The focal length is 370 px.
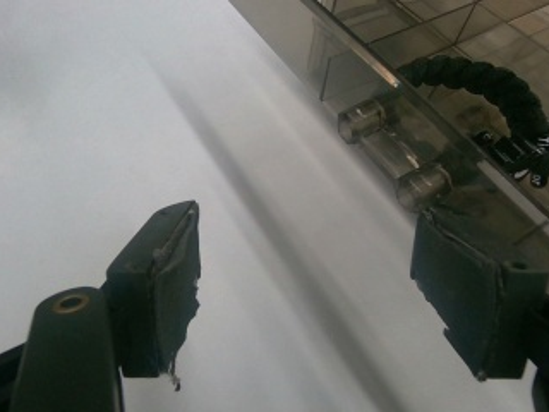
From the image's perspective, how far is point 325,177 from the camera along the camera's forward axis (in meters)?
0.198

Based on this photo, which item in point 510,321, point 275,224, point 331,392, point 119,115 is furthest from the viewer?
point 119,115

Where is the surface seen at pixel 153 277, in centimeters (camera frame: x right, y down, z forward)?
(-2.2, 1.3, 6.9)

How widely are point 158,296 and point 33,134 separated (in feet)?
0.588

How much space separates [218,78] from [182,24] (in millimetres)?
60

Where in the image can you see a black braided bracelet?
(494, 95)

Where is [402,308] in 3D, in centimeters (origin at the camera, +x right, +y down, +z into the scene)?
(5.7, 4.5, 16.4)

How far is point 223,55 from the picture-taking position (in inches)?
9.57

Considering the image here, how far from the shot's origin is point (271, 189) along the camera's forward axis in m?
0.192

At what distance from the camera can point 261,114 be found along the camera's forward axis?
0.219 meters

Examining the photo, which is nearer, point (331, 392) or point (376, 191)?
point (331, 392)

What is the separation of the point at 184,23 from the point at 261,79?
77 mm

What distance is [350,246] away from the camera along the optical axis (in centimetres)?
17.8

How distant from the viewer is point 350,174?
0.656 ft

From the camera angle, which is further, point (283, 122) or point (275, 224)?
point (283, 122)

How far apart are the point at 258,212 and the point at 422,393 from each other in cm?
10.5

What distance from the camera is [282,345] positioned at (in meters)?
0.153

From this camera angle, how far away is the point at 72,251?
6.62 inches
